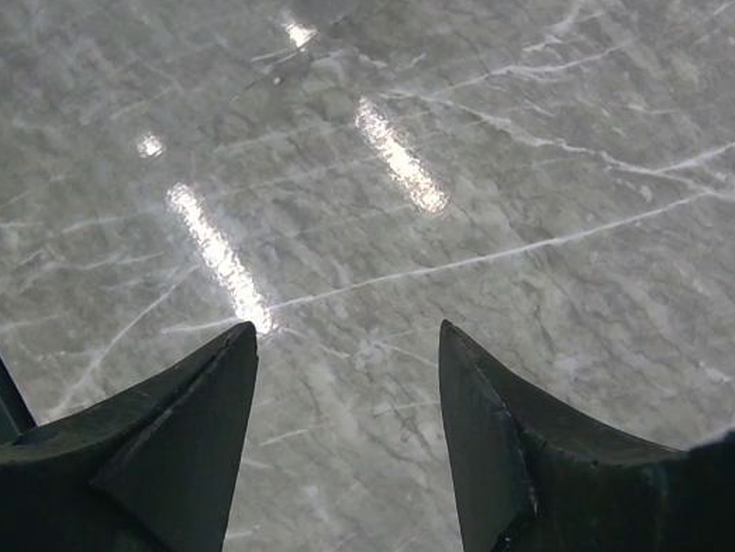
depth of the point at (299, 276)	33.6cm
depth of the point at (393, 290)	32.6cm
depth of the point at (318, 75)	34.4cm
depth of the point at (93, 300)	35.5cm
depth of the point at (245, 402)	13.4cm
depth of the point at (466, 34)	33.3cm
